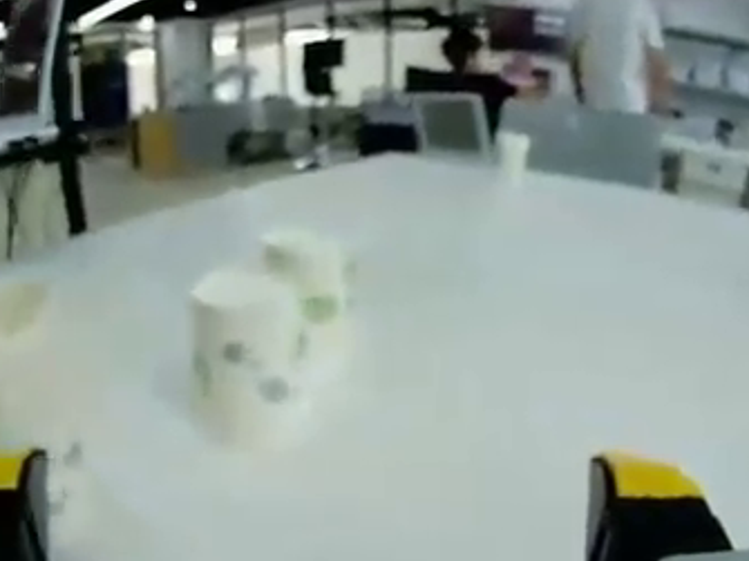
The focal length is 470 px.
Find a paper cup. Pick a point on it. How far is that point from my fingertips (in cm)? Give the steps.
Where the fingertips would meet: pixel (351, 443), depth ≈ 12.8 cm
Paper cup: pixel (251, 345), depth ≈ 21.5 cm
Ahead = object depth - fingertip depth = 21.5 - 12.8 = 8.7 cm
Right of the fingertips ≈ -3.9 cm
Down from the fingertips ≈ -1.2 cm
Distance = √(ahead² + right² + down²) = √(8.7² + (-3.9)² + (-1.2)²) = 9.6 cm
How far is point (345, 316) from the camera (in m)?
0.300
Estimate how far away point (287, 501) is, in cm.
19.5
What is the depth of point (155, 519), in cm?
18.1
